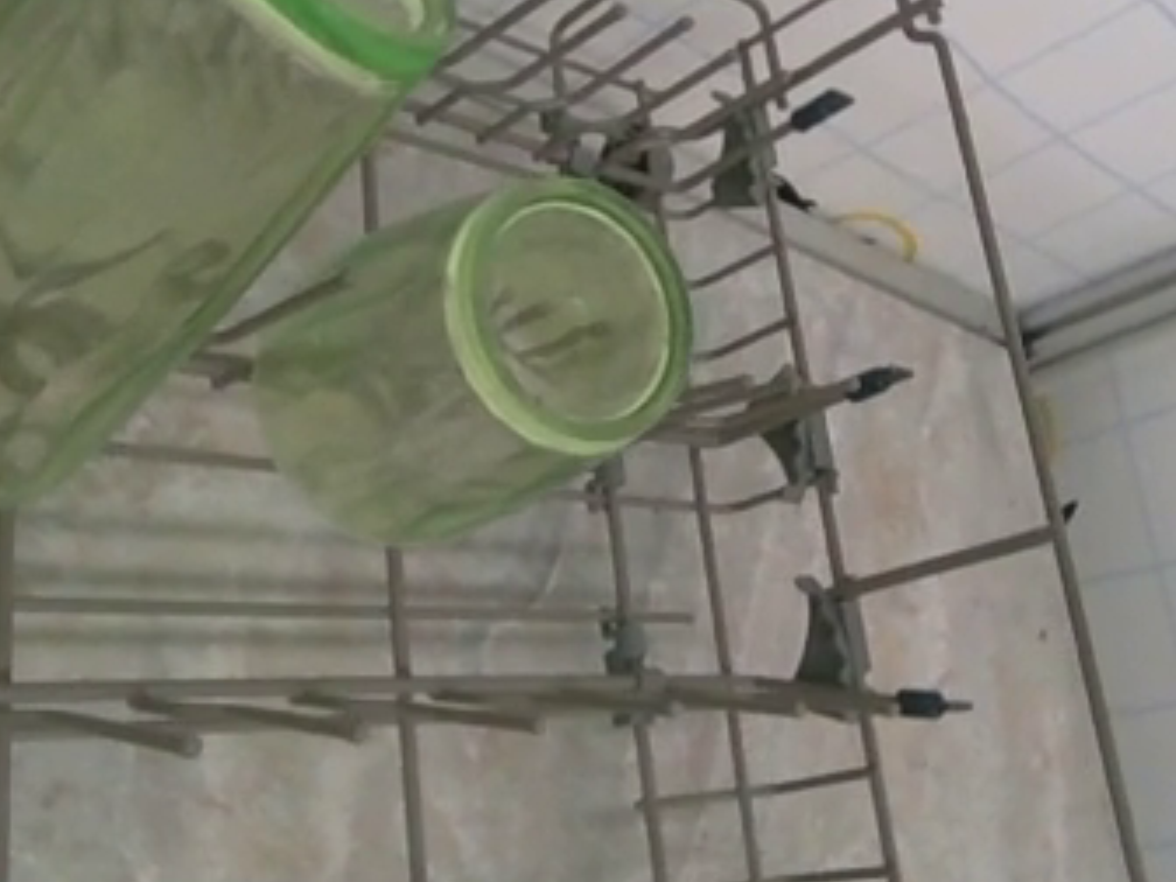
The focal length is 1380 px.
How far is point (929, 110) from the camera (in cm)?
65.1
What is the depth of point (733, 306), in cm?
61.1
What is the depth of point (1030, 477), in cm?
74.8
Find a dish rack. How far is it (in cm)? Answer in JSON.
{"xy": [635, 64], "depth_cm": 55.2}
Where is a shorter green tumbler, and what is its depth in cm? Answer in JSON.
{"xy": [495, 344], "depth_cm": 29.2}
